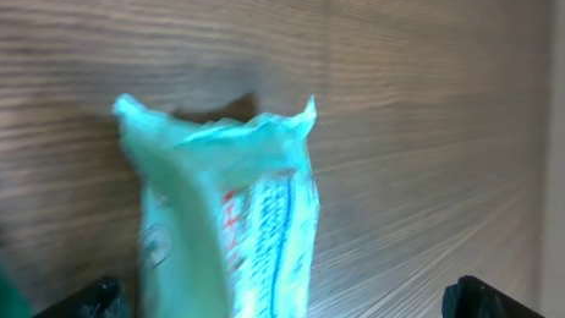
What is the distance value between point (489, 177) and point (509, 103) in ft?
0.27

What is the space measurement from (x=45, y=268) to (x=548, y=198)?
60.4 cm

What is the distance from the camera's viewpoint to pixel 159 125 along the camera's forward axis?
106 mm

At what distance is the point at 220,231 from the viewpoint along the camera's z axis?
0.10 metres

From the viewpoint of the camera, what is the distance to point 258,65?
158mm

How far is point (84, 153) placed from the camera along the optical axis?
116mm

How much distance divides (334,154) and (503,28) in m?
0.26

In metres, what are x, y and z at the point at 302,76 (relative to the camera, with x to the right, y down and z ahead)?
(0.009, -0.037, 0.176)

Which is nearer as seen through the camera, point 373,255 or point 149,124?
point 149,124

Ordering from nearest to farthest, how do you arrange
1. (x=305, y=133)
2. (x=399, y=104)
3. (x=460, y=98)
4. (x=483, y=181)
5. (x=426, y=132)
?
1. (x=305, y=133)
2. (x=399, y=104)
3. (x=426, y=132)
4. (x=460, y=98)
5. (x=483, y=181)

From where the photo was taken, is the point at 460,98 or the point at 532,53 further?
the point at 532,53

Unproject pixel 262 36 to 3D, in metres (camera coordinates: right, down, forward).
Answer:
(-0.008, -0.049, 0.158)

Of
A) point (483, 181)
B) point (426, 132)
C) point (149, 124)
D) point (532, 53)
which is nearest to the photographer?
point (149, 124)

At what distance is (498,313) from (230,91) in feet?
0.36

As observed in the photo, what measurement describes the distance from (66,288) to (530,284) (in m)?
0.56

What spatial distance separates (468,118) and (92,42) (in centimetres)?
28.6

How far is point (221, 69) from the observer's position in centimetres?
14.6

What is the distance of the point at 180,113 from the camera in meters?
0.14

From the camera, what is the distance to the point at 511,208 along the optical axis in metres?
0.42

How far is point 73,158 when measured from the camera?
0.374 ft

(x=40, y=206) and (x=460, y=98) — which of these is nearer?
(x=40, y=206)

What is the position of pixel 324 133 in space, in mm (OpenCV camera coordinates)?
(20, -12, 190)

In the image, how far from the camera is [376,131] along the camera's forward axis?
0.22m
